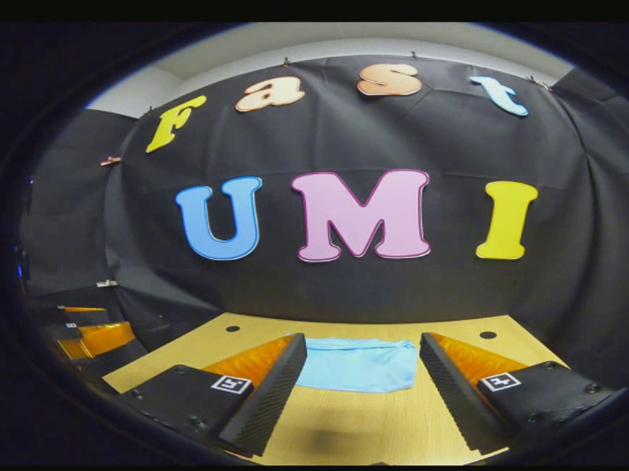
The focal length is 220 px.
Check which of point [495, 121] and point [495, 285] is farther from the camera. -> point [495, 285]
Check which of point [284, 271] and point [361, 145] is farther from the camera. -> point [284, 271]
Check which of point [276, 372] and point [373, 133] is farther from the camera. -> point [373, 133]
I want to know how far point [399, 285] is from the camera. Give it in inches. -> 23.6 inches
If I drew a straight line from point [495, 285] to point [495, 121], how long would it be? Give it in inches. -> 24.6 inches
